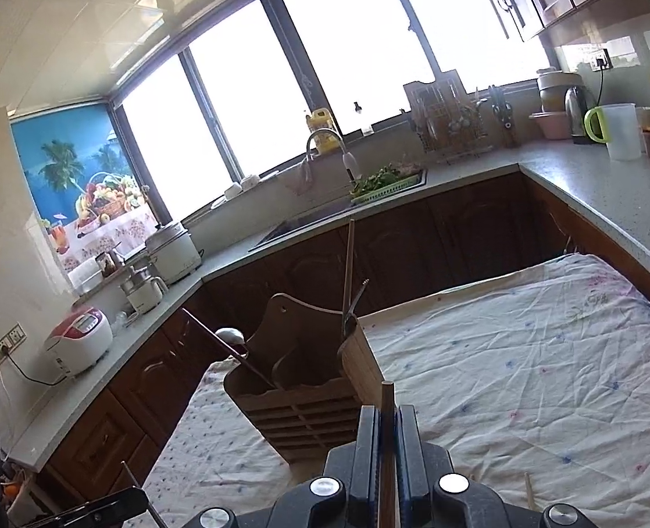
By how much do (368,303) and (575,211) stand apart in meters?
0.95

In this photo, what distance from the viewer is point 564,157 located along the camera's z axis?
0.93 m

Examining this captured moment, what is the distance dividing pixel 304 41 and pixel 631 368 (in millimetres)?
2126

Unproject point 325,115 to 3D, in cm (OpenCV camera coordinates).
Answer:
(-1.9, -79.5, 180.4)

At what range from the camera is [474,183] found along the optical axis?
1.16 m

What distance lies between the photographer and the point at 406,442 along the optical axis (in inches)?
3.46

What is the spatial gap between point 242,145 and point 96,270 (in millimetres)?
1132

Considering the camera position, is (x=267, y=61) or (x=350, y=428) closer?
(x=350, y=428)

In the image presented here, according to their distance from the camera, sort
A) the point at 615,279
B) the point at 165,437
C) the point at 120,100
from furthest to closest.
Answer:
the point at 120,100, the point at 165,437, the point at 615,279

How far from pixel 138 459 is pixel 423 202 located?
1.37 metres

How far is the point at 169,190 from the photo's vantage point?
7.817 ft

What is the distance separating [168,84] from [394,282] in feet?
6.62

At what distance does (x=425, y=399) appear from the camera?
0.39 metres

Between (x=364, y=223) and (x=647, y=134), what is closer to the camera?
(x=647, y=134)

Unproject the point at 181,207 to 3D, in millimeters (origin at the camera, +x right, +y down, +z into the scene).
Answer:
(-1028, -429, 2409)

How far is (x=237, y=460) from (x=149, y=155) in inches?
96.65

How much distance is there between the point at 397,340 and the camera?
1.713 ft

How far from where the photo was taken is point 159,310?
4.780 ft

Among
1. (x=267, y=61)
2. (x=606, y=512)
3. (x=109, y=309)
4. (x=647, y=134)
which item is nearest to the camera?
(x=606, y=512)

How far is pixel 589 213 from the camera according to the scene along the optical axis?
532 mm

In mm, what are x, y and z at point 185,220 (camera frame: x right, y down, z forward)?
(-965, -321, 2336)

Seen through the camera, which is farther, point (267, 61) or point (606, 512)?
point (267, 61)

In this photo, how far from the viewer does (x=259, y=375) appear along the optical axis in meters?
0.38
